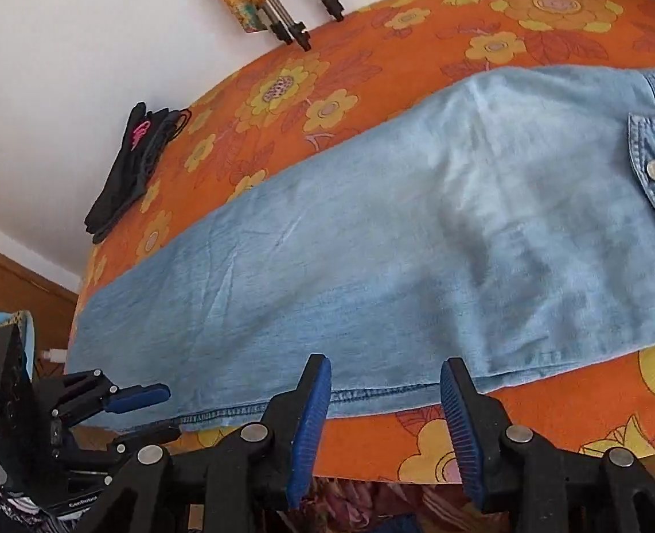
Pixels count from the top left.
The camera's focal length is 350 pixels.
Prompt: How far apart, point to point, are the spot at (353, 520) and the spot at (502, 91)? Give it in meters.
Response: 0.636

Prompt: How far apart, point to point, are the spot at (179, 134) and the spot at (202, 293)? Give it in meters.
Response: 0.481

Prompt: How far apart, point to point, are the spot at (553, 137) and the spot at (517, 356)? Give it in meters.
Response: 0.162

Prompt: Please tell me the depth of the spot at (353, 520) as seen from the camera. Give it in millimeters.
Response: 485

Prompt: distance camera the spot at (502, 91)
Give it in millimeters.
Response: 226

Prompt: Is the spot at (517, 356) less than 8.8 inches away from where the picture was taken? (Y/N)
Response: Y

